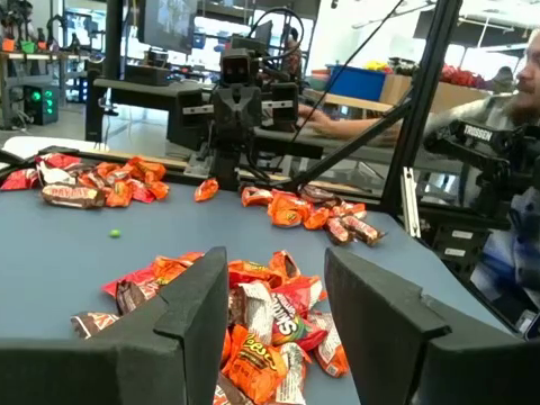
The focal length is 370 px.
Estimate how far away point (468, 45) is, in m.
4.521
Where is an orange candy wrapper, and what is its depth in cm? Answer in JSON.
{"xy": [257, 370], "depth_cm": 27.6}
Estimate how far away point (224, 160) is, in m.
0.741
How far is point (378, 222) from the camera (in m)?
0.714
